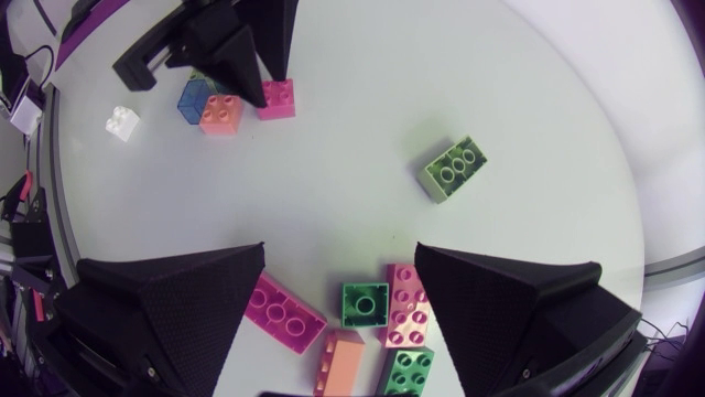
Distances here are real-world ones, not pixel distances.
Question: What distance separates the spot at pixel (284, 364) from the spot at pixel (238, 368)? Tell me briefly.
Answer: approx 3.9 cm

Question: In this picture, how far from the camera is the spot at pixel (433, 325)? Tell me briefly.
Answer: The depth is 17.2 cm.

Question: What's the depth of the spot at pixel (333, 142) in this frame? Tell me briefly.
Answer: 21.2 cm, roughly.

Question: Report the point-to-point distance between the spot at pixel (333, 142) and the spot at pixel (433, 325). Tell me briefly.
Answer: Best guess: 17.6 cm.

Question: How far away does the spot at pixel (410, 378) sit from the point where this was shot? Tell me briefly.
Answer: The camera is 14.1 cm from the spot at pixel (410, 378).

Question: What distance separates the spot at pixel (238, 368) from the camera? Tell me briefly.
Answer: It's about 14.6 cm away.

